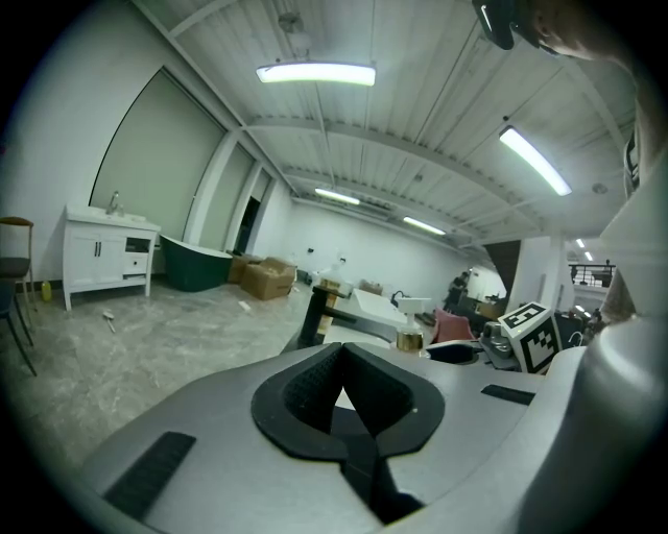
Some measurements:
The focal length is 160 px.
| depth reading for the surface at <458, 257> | 4.51 metres |
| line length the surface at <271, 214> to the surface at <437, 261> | 5.20 metres |
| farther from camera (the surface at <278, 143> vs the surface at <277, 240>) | The surface at <277, 240> |
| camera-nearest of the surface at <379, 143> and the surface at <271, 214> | The surface at <379, 143> |
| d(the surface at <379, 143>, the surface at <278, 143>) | 2.12 metres |
